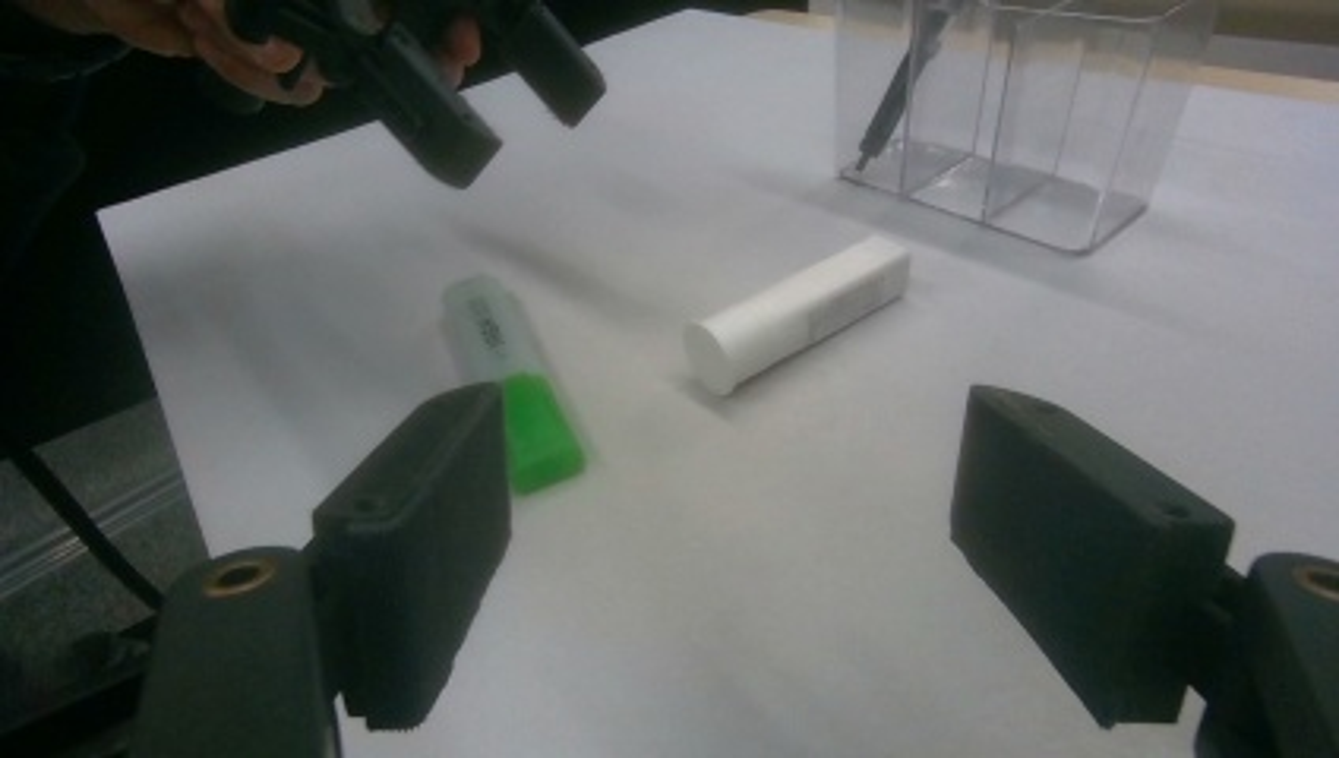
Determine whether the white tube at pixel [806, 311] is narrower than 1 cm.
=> no
